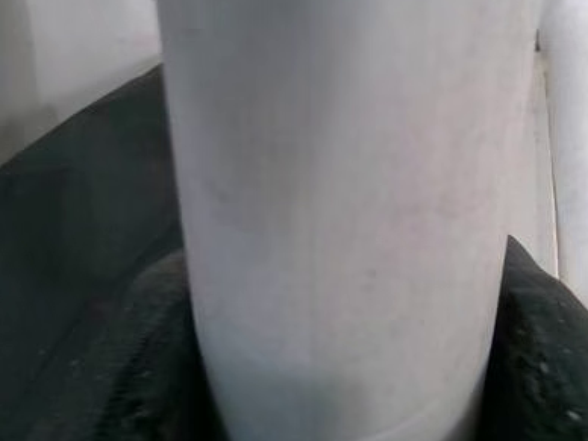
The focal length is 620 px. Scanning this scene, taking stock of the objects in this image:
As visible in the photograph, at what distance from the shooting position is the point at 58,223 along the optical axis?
15.35 inches

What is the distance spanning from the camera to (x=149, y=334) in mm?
68

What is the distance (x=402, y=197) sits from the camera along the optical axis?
54 mm

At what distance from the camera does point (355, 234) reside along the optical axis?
5.4 cm

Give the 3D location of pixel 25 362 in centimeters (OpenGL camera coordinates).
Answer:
(-12.6, -6.7, -28.6)

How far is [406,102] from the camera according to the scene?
2.05 inches

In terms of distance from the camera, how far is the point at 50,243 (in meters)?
0.370

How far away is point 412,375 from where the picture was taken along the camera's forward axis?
0.061 meters

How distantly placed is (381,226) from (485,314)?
0.018 m

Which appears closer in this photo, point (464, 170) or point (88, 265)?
point (464, 170)

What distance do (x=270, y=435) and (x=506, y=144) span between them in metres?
0.038

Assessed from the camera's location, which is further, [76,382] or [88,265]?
[88,265]

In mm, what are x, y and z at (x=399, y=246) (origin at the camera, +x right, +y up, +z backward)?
(9, -2, -55)

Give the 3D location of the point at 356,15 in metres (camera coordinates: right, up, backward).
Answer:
(0.005, 0.017, -0.050)

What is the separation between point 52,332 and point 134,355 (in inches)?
10.31

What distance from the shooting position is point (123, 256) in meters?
0.357

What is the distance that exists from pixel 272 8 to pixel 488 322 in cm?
4.0

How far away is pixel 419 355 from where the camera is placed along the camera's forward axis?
0.060 metres

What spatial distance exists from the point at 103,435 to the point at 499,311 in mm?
45

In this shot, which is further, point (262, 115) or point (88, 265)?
point (88, 265)

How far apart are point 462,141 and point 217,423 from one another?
4.2 centimetres
